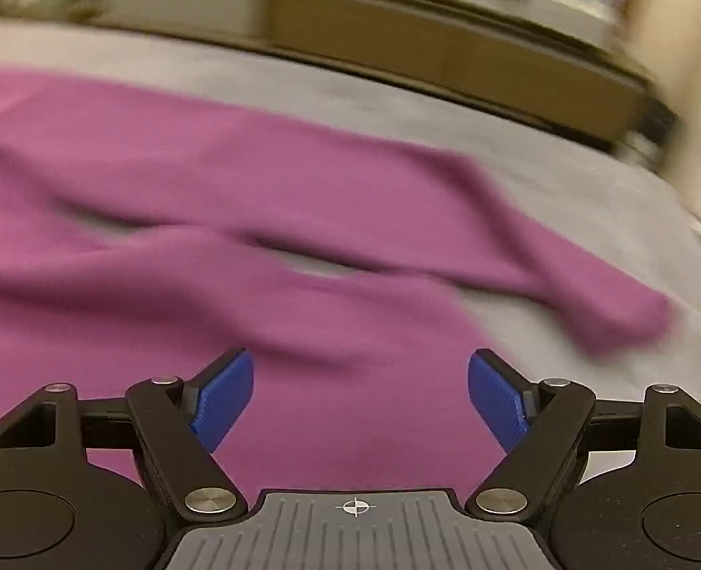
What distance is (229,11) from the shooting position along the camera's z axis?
1.235 metres

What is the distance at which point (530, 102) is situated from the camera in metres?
1.238

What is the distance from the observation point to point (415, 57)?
1.229 m

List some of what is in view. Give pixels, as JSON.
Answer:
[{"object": "trousers", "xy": [86, 239]}]

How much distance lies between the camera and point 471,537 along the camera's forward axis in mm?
55

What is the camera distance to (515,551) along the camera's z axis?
0.172 ft

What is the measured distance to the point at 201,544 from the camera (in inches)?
2.12

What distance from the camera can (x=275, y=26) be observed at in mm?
1245

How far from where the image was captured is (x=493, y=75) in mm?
1219
